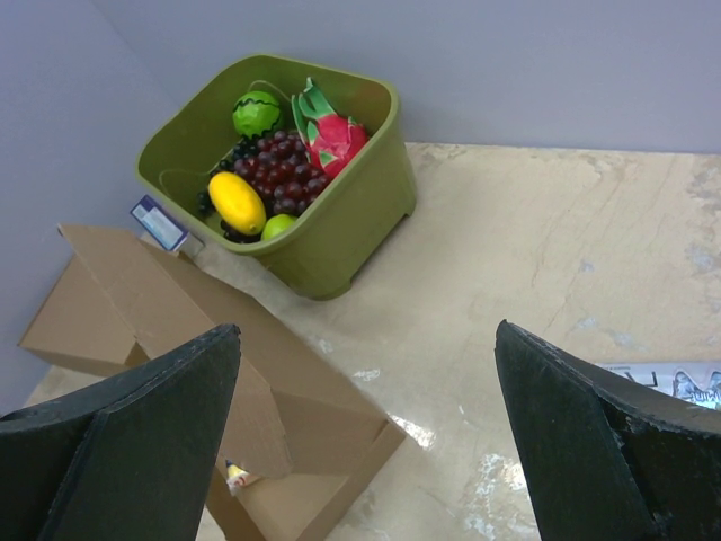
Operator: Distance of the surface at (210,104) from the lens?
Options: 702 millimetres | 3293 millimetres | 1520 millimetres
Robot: 702 millimetres
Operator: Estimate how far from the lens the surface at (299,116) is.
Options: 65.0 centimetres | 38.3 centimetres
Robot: 65.0 centimetres
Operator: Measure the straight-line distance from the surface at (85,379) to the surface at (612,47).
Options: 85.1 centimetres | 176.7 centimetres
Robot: 85.1 centimetres
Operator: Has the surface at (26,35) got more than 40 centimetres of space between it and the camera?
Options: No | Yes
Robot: Yes
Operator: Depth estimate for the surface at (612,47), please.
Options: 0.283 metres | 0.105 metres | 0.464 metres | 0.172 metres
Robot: 0.464 metres
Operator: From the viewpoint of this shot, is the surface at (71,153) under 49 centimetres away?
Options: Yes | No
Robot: No
